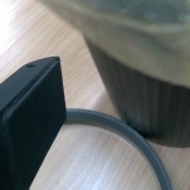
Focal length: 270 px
Looking through the camera, the dark ribbed waste bin near (184, 112) is about 22.3 cm away.
From the viewpoint of this photo, the point at (185, 73) is 13.4 cm away.
When the point at (108, 44) and the point at (56, 95) are compared by distance to the camera, the closer is the point at (56, 95).
The point at (159, 137) sits 31.1 cm from the camera.
